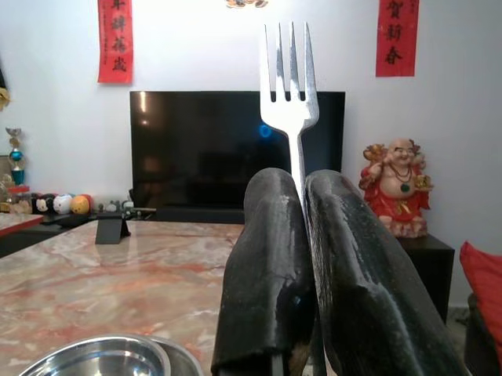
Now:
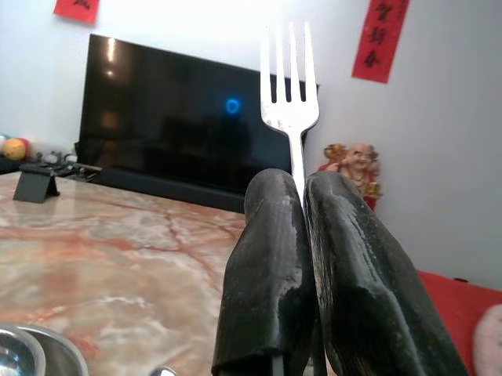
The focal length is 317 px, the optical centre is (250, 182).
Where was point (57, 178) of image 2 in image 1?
[126, 220]
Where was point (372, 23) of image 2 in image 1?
[386, 22]
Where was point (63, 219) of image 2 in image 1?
[140, 254]
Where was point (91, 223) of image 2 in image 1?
[164, 254]
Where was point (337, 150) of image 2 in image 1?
[376, 150]
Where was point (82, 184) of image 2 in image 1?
[146, 223]
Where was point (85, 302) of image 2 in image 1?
[178, 317]
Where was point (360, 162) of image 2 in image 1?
[403, 158]
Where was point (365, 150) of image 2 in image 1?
[406, 144]
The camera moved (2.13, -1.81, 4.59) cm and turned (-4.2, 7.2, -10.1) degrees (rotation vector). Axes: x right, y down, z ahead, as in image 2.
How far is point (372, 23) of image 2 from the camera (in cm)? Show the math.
Match in image 1: (386, 22)
Lens distortion: small
Without the rotation = (386, 22) rotated by (4.2, -7.2, 10.1) degrees = (372, 24)
Disparity in y = 24 - 23 = 1 px, too small to triangulate
Depth ≈ 151.2 cm
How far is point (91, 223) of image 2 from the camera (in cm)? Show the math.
Match in image 1: (164, 254)
Lens distortion: small
Without the rotation = (164, 254) rotated by (4.2, -7.2, 10.1) degrees = (111, 213)
Disparity in x = 111 - 91 = 20 px
Pixels from centre = 111 - 250 = -139 px
Depth = (focal length × move right - pixels from centre × move ahead) / disparity = (317 × 2.13 - (-139) × 4.59) / 20 = (675.21 - (-638.01)) / 20 = 1313.22 / 20 = 65.7 cm
